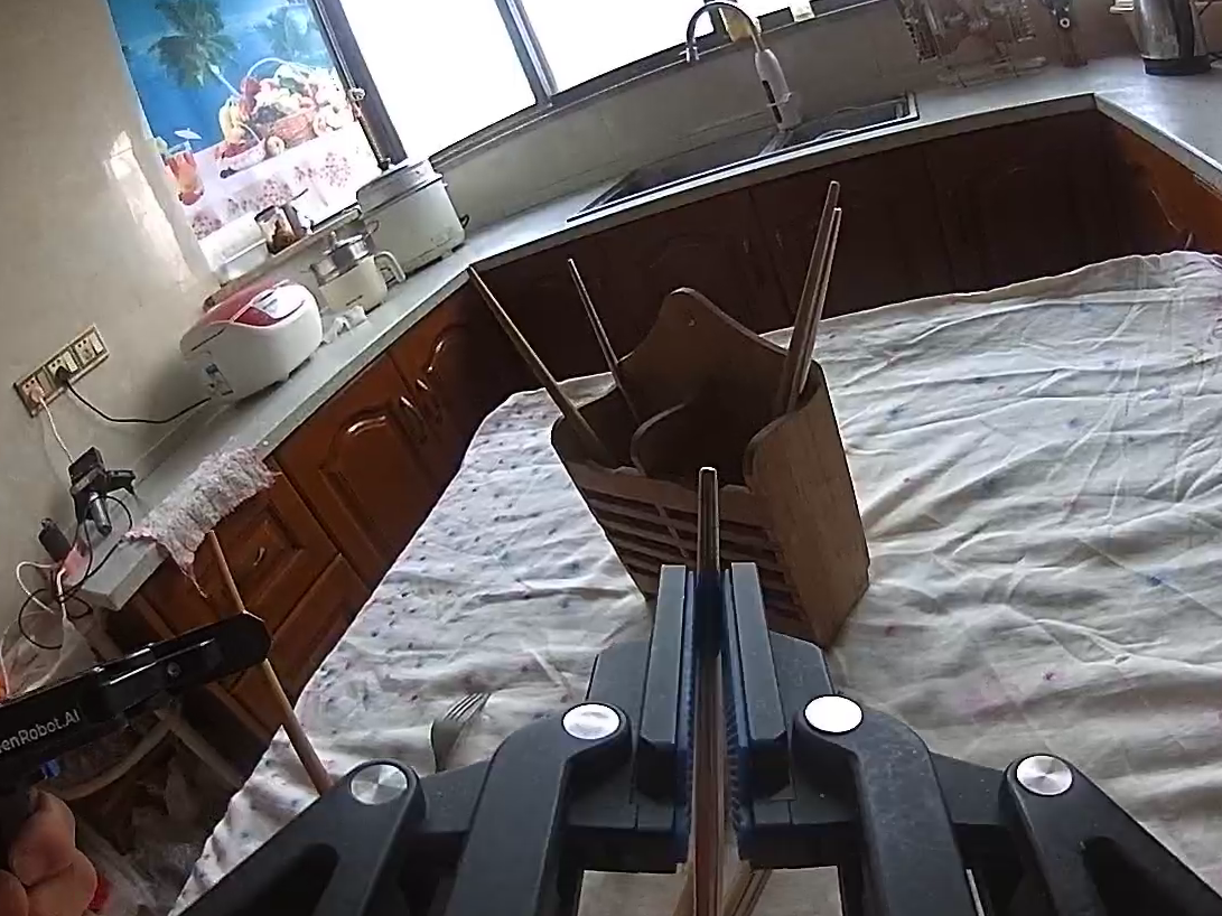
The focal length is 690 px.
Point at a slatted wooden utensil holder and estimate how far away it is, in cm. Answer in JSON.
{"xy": [699, 382], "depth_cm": 38.0}
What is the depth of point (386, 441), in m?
1.295
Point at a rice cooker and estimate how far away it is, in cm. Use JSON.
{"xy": [264, 332], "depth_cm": 124.1}
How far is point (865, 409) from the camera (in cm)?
53.9
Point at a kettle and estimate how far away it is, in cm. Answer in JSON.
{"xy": [1166, 28], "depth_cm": 93.7}
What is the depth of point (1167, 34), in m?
0.945
